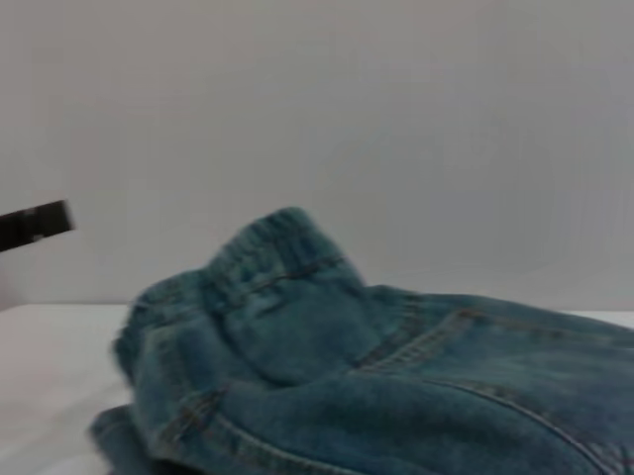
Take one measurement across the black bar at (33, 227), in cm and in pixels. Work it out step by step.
True size ≈ 1.7 cm
Edge pixels: (27, 209), (37, 240)
Size in pixels = √((37 − 27)² + (240 − 209)²) = 33 px
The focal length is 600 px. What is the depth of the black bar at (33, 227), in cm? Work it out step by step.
Distance = focal length × true size ÷ size in pixels = 600 × 1.7 ÷ 33 = 30.9 cm
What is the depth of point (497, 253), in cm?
42.2
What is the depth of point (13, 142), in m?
0.640
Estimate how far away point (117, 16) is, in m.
0.512
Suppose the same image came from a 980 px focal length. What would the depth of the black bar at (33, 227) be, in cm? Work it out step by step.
Distance = focal length × true size ÷ size in pixels = 980 × 1.7 ÷ 33 = 50.5 cm
